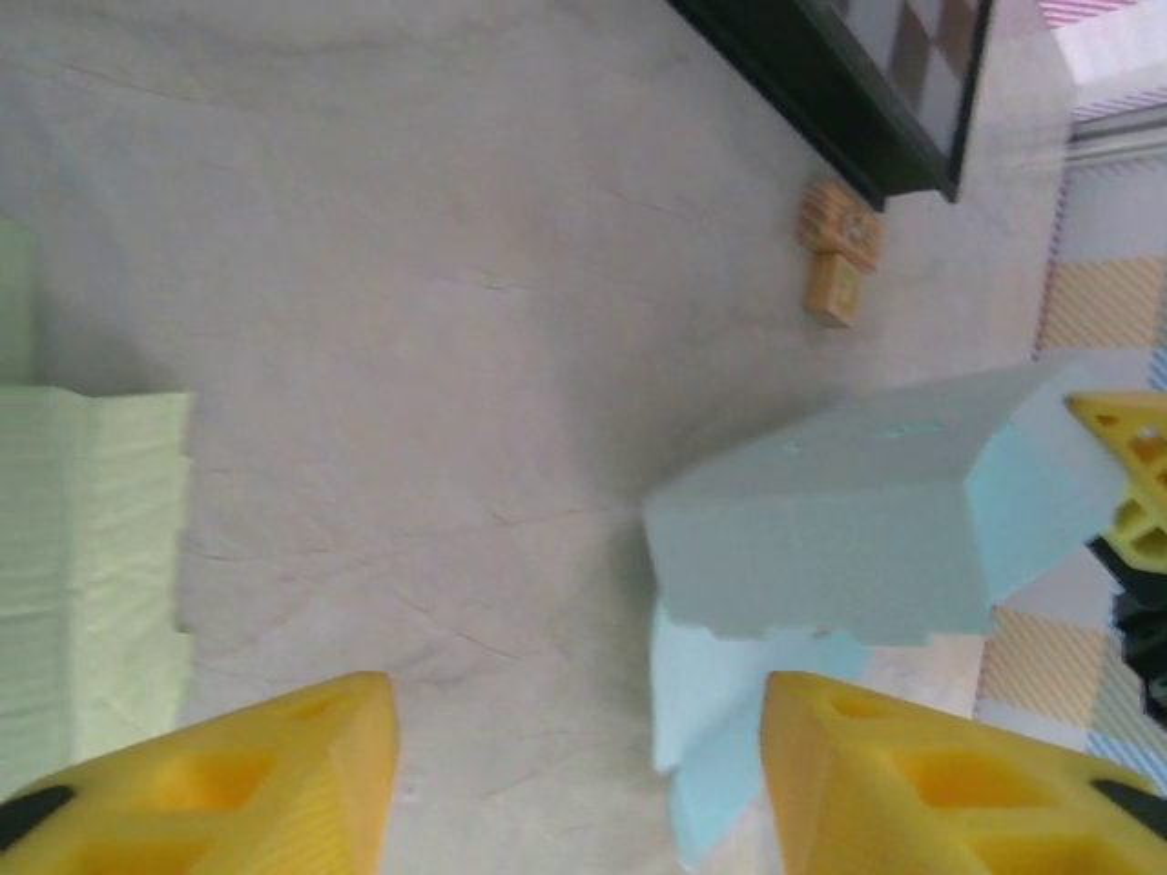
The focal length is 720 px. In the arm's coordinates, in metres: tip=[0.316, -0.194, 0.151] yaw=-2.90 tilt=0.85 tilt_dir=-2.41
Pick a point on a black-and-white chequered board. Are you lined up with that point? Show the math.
Black-and-white chequered board: pixel (918, 41)
Where the gripper would land if lowered vertically: (217, 544)
Error right in the image ≈ 0.303 m
Error up in the image ≈ 0.201 m
Image right, in the arm's axes = (cos(yaw), sin(yaw)) = (cos(-2.90), sin(-2.90)) = (-0.971, -0.239)
Image up, in the arm's axes = (-sin(yaw), cos(yaw)) = (0.239, -0.971)
Move = error right × image right + error up × image up = 0.303 × (-0.971, -0.239) + 0.201 × (0.239, -0.971) = (-0.246, -0.268) m
Goal = tip + move = (0.316, -0.194) + (-0.246, -0.268) = (0.070, -0.462) m
Length of the move = √((-0.246)² + (-0.268)²) = 0.364 m
Lined up (within 0.02 m)? 0.364 ≥ 0.02, so no
